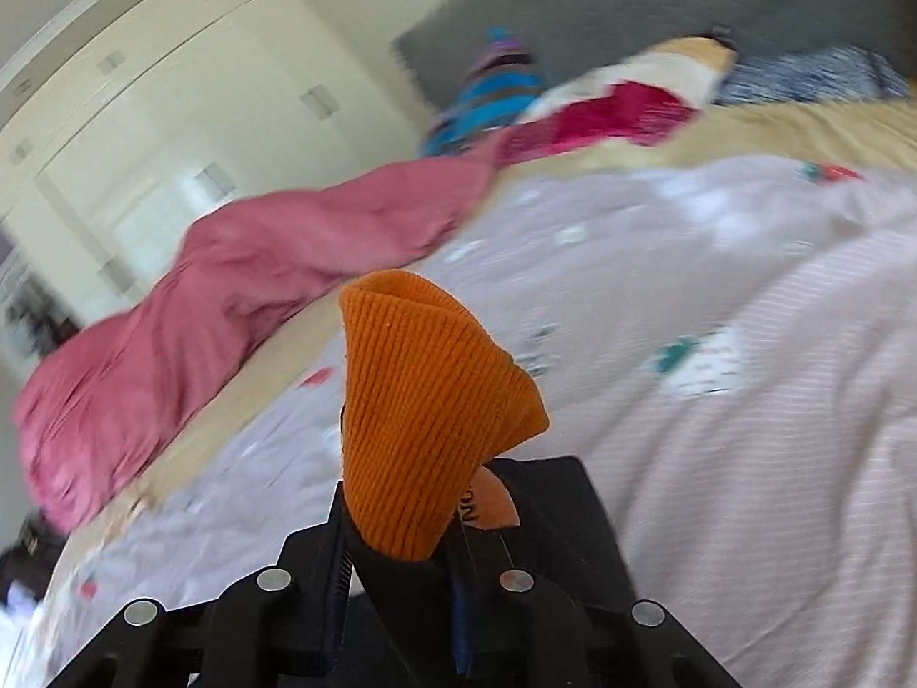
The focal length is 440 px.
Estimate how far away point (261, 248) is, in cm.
110.7
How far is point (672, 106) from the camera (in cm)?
51.8
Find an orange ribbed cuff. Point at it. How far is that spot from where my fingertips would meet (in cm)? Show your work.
Where the fingertips would meet: at (398, 508), depth ≈ 12.9 cm
Orange ribbed cuff: at (432, 418), depth ≈ 9.4 cm
Ahead = object depth − fingertip depth = 9.4 − 12.9 = -3.5 cm
Right of the fingertips ≈ 0.7 cm
Down from the fingertips ≈ -3.0 cm
Distance = √(ahead² + right² + down²) = √((-3.5)² + 0.7² + (-3.0)²) = 4.7 cm
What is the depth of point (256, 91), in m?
2.096
